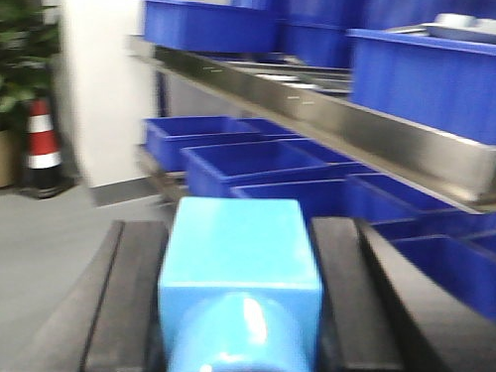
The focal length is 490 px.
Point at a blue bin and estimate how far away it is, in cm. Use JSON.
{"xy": [481, 92], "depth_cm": 80.1}
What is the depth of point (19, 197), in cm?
268.9
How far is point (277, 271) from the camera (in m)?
0.092
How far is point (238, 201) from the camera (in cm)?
11.8
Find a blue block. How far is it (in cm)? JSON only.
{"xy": [241, 286], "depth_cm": 8.9}
